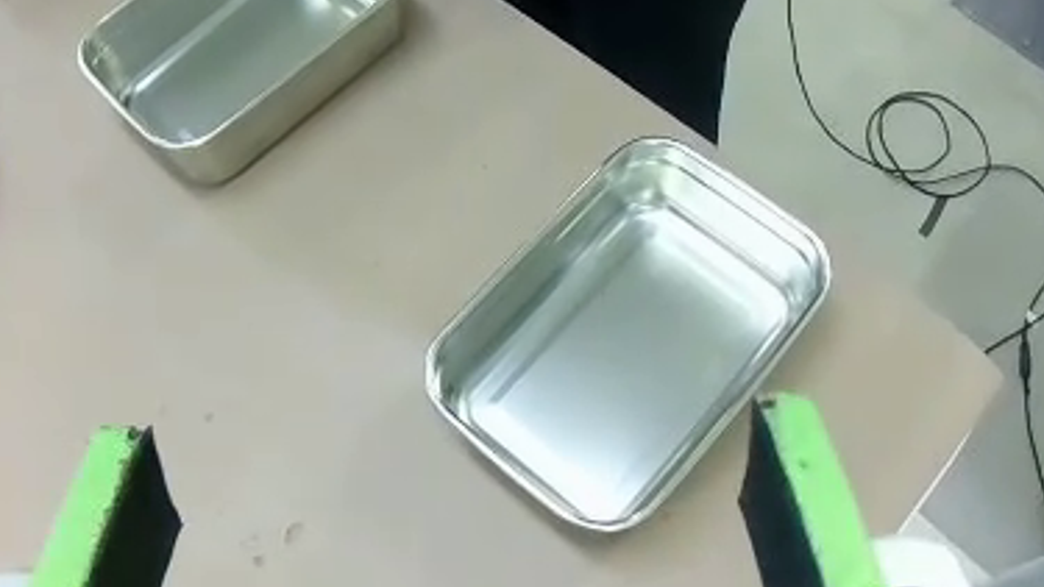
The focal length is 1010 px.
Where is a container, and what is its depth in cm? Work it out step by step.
Pixel: (625, 338)
Endpoints: (532, 242), (731, 416)
Size in the image = sqrt((731 - 532)**2 + (416 - 242)**2) = 264 px
Actual size ~ 13.0 cm
Distance = focal length * actual size / size in the image = 1010 * 13.0 / 264 = 49.7 cm
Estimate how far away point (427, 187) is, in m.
0.563
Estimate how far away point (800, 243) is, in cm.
46.7
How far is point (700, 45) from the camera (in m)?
1.013
